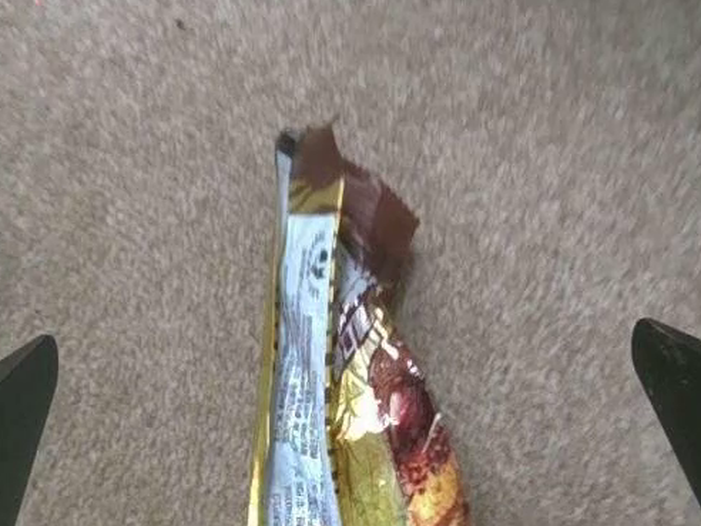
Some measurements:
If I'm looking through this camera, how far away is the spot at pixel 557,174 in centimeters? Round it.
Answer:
24 cm
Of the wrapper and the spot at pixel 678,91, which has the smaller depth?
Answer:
the wrapper
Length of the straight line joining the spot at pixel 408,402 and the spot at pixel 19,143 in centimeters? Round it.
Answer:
17 cm
